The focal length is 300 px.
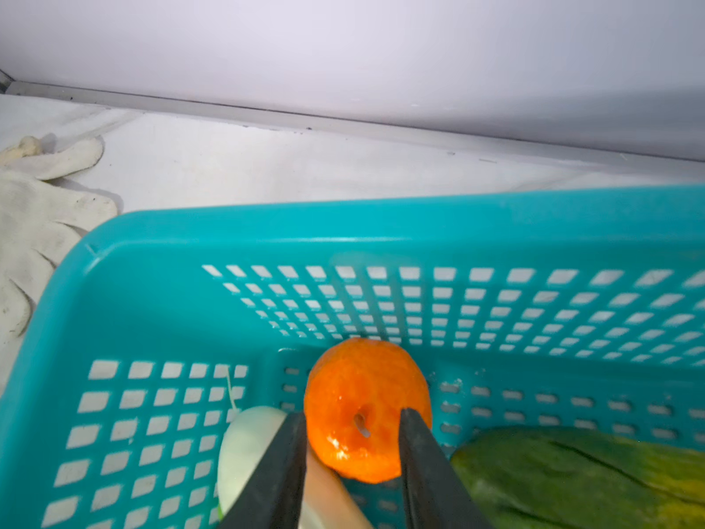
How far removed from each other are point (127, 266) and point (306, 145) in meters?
0.16

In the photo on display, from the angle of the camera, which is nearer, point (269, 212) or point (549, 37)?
point (269, 212)

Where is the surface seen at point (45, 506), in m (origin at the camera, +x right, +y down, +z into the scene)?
(-0.099, 0.072, 0.096)

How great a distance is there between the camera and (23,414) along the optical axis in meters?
0.09

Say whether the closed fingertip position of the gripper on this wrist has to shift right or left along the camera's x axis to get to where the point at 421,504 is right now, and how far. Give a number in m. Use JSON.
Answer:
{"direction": "right", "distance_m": 0.018}

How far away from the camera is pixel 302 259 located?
96mm

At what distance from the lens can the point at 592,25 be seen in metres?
0.14

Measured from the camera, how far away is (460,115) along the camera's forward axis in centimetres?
20.8

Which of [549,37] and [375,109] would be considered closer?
[549,37]

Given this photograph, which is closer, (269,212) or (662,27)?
(269,212)

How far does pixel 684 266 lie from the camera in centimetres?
7.4

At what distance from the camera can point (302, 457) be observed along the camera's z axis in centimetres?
9.2

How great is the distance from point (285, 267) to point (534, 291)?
0.266 ft

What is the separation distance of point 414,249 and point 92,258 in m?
0.11

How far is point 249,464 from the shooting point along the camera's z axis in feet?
0.41

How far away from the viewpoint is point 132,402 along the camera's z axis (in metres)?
0.12

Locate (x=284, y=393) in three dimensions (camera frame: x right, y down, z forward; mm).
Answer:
(-41, 71, 179)

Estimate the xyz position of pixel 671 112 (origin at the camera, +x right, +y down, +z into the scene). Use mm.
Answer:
(173, -77, 160)

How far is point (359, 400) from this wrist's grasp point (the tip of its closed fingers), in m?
0.03

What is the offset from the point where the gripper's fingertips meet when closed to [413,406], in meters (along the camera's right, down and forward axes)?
(0.028, 0.008, 0.033)

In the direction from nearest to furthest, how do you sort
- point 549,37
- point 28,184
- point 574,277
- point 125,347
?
1. point 574,277
2. point 125,347
3. point 549,37
4. point 28,184

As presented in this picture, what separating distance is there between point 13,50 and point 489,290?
567 mm

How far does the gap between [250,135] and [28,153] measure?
0.25 m

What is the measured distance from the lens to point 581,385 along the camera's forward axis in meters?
0.14

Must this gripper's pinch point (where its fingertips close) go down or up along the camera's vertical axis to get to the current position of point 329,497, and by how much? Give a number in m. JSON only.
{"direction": "down", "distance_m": 0.042}

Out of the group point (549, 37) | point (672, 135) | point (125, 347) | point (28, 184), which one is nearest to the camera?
point (125, 347)

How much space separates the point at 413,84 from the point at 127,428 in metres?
0.23
